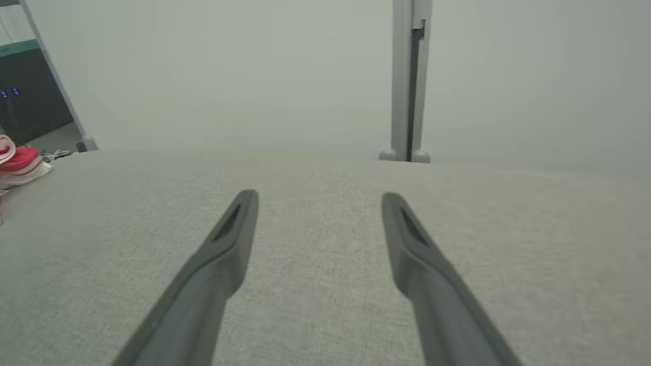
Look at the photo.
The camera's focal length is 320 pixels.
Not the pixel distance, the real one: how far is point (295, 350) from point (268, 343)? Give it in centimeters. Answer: 1.9 cm
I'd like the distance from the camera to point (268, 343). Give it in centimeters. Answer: 20.1 cm
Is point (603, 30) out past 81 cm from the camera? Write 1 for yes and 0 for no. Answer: 0
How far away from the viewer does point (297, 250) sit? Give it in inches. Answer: 10.7 in
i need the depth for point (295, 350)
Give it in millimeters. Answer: 195 mm
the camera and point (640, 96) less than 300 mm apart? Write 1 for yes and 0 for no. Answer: 0
